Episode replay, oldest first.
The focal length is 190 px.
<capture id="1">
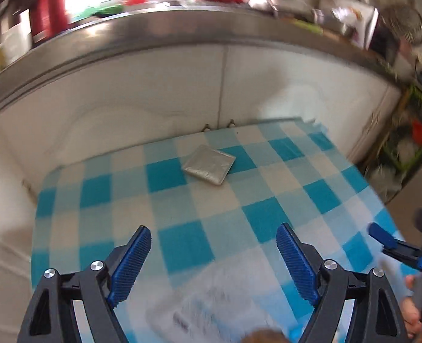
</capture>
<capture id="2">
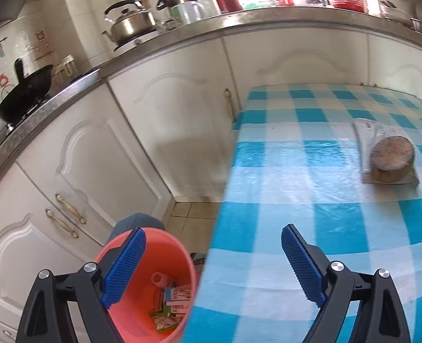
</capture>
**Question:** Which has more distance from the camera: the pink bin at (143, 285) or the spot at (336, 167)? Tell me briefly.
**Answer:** Farther: the pink bin at (143, 285)

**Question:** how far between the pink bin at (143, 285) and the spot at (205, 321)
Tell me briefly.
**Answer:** Somewhere around 34.1 centimeters.

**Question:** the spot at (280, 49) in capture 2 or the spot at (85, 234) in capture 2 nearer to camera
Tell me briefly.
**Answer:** Pretty sure it's the spot at (280, 49) in capture 2.

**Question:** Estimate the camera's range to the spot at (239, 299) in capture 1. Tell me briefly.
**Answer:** About 14.7 centimeters.

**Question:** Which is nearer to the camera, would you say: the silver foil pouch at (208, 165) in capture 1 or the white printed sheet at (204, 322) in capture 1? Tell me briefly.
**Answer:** Going with the white printed sheet.

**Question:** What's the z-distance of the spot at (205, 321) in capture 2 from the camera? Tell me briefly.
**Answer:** The camera is 11.2 centimeters from the spot at (205, 321) in capture 2.

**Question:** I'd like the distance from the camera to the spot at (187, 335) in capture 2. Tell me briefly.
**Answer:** I'd estimate 10.4 centimeters.

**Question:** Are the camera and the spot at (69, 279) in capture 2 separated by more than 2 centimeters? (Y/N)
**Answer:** Y

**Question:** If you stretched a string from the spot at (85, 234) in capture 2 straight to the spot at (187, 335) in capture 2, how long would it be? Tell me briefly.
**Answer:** It comes to 50.1 centimeters.

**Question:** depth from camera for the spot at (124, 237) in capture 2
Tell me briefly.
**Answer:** The spot at (124, 237) in capture 2 sits about 30.2 centimeters away.

